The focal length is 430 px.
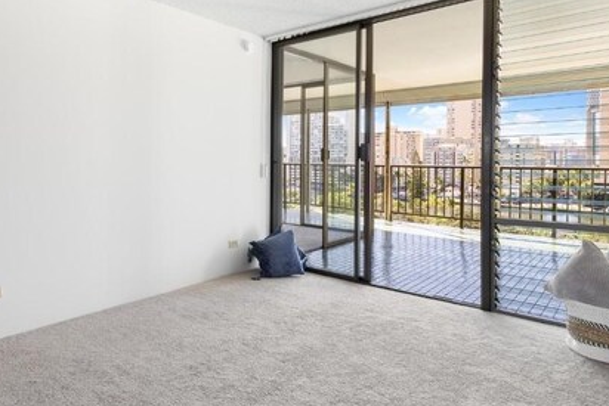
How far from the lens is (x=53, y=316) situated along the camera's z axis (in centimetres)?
279

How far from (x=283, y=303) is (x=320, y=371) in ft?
3.37

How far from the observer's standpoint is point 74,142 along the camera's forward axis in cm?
277

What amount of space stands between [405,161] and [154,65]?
497 centimetres

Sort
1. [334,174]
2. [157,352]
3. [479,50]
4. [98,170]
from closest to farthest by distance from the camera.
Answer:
[157,352] → [98,170] → [334,174] → [479,50]

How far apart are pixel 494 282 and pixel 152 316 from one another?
7.76 ft

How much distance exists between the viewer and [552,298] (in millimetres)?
3447

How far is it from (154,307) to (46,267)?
77 centimetres

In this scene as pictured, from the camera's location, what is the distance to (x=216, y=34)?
3678mm

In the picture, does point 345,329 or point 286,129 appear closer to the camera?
point 345,329

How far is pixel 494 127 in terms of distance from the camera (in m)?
3.06

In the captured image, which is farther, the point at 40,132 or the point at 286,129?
the point at 286,129

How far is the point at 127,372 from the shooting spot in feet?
7.25

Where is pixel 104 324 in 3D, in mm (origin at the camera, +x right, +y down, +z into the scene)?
(-1296, 771, 2805)

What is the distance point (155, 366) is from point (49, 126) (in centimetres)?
162

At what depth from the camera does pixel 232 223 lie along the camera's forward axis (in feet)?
13.2

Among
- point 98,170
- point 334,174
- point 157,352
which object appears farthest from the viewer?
point 334,174

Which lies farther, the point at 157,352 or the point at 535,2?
the point at 535,2

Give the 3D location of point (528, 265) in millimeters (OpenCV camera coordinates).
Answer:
(2173, 582, 4504)

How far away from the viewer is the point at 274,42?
4213 millimetres

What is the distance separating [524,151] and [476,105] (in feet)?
9.38

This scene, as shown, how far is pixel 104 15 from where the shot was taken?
9.28 ft

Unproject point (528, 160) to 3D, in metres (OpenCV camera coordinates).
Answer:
(1.51, -0.30, 3.04)
